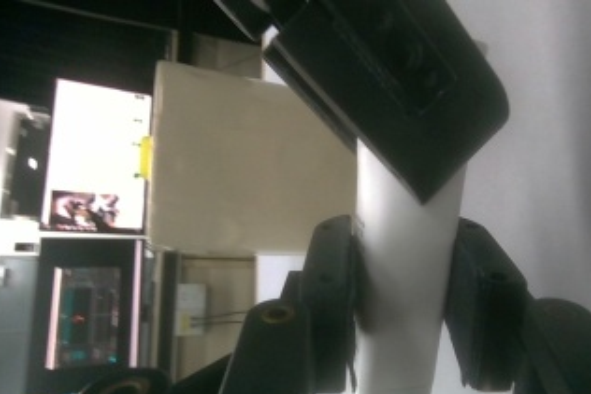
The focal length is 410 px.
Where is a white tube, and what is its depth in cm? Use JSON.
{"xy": [404, 228], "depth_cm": 8.5}
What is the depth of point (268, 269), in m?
0.390
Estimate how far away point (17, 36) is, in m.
1.684
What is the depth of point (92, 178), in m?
1.584
